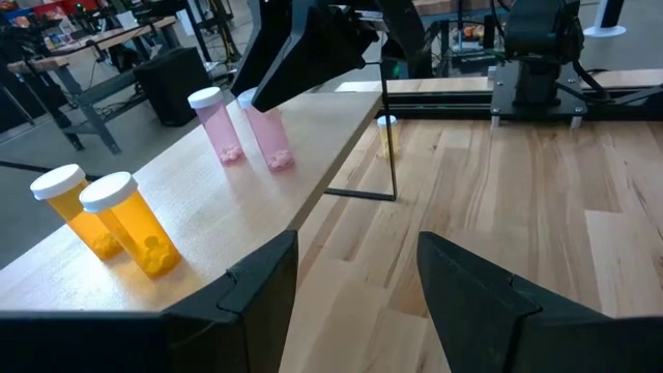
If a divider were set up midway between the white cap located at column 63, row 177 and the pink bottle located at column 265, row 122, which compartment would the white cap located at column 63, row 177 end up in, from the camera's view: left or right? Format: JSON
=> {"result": "left"}
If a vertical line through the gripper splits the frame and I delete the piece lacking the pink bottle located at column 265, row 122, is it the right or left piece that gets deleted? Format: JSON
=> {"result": "right"}
